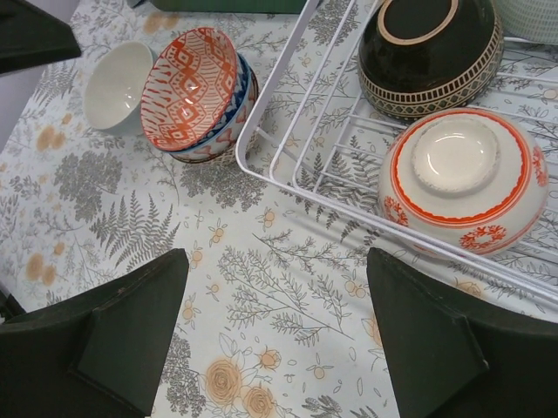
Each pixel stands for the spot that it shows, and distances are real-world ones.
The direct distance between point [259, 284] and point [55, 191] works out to 38.7 centimeters.
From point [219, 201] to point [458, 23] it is 26.4 centimeters.
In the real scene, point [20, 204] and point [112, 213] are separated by 22.7 centimeters, point to point.
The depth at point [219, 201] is 37.6 centimeters.
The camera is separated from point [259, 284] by 33.1 centimeters.
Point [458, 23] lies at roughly 22.7 centimeters from the camera.
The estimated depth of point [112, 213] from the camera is 44.8 centimeters.
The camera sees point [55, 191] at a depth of 51.8 centimeters.
